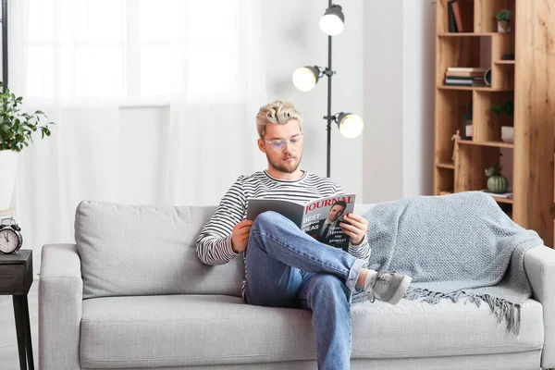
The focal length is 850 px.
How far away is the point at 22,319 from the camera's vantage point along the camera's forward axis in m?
2.97

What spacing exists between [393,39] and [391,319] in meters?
2.90

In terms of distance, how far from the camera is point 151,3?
5.11 metres

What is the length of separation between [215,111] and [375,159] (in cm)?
110

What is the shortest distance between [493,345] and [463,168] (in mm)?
2410

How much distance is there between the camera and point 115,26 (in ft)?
16.5

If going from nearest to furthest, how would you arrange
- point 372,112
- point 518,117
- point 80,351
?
1. point 80,351
2. point 518,117
3. point 372,112

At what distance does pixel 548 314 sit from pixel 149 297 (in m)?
1.36

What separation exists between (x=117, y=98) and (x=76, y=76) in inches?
10.5

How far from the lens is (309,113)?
5531mm

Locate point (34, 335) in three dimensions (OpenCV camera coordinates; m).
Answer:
(-1.08, 0.67, 3.76)

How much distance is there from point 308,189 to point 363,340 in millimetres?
597

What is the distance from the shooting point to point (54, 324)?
2.64m

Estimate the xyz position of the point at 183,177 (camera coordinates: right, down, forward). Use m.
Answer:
(-0.58, -0.05, 5.27)

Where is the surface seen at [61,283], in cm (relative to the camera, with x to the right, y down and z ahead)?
(-67, 31, 265)

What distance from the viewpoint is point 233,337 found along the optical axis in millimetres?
2680

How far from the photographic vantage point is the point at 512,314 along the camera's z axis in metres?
2.80

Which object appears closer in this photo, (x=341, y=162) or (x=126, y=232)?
(x=126, y=232)

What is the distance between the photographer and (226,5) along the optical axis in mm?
5223

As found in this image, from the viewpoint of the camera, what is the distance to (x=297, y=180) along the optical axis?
3.04 meters

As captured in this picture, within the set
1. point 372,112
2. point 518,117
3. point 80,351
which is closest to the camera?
point 80,351

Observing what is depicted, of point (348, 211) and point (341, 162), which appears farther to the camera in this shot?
point (341, 162)

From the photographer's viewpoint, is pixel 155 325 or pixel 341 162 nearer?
pixel 155 325
